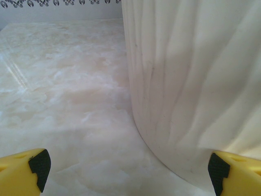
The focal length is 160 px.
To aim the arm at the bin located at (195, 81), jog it 3.0 cm right and 4.7 cm up.
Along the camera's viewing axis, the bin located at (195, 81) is 7.2 cm out.
